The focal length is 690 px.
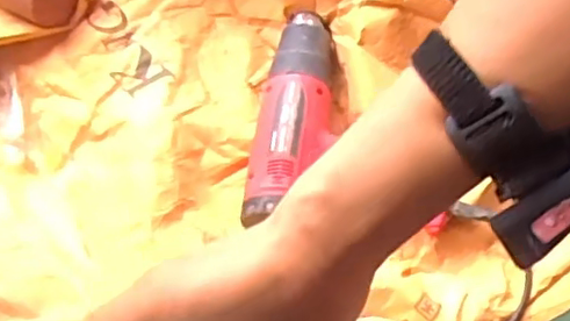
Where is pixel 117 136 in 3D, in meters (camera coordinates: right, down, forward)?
(-0.155, -0.024, 0.698)

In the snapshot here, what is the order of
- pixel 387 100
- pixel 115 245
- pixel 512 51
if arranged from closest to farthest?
pixel 512 51, pixel 387 100, pixel 115 245

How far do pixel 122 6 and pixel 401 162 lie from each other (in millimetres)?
601

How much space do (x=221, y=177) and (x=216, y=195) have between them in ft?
0.068

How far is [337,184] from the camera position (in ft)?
1.011

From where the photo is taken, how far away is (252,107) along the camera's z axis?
2.449 ft

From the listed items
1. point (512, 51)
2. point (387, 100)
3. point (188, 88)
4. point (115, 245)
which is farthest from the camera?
point (188, 88)

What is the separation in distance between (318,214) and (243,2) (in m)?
0.536

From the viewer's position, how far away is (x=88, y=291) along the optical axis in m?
0.593

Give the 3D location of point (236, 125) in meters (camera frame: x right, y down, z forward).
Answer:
(-0.048, -0.037, 0.723)

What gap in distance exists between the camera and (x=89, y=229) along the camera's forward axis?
2.204 ft

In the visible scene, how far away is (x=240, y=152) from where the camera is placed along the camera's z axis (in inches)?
28.06

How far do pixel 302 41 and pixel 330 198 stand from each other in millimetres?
420

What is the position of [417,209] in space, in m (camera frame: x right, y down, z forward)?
(0.061, 0.023, 0.319)

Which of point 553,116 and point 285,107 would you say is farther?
point 285,107

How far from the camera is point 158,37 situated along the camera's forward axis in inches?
30.17

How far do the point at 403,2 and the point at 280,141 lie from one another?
0.191m

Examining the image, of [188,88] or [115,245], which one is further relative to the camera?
[188,88]

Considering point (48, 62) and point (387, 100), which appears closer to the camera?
point (387, 100)

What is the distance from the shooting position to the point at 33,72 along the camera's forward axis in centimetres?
80.1

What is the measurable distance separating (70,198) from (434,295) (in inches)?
13.91

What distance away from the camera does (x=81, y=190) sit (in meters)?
0.699

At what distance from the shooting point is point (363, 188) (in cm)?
30.6
